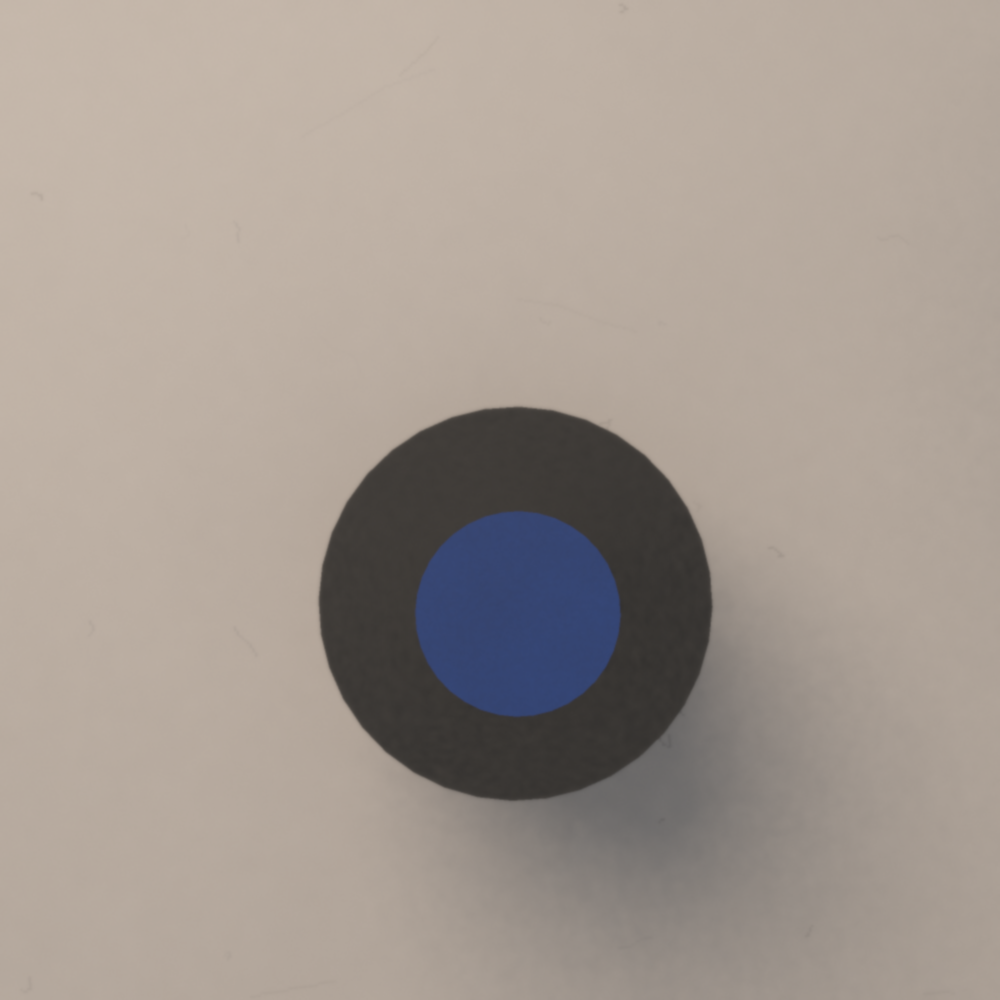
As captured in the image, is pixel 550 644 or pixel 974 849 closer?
pixel 550 644

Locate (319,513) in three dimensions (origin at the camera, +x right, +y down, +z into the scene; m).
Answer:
(-0.041, 0.003, 0.518)

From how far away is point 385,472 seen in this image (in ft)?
1.276

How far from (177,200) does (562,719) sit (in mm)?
201

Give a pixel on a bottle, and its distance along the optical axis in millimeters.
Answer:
(515, 603), 338 millimeters

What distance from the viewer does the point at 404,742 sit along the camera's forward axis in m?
0.385

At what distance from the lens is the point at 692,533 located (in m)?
0.391

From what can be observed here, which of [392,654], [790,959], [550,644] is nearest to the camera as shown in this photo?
[550,644]

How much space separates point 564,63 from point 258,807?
0.593ft

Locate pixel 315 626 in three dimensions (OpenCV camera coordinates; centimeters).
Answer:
(-4.1, 2.8, 51.8)

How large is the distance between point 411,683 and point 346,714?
15.0 centimetres

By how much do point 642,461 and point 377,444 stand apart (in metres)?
0.138

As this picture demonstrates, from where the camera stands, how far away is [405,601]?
36.5cm

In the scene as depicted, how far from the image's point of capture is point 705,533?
51.8 cm

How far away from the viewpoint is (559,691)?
0.338 metres

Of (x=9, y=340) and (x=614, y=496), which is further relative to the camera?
(x=9, y=340)

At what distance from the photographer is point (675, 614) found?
380 mm

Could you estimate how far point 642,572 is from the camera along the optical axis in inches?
14.60
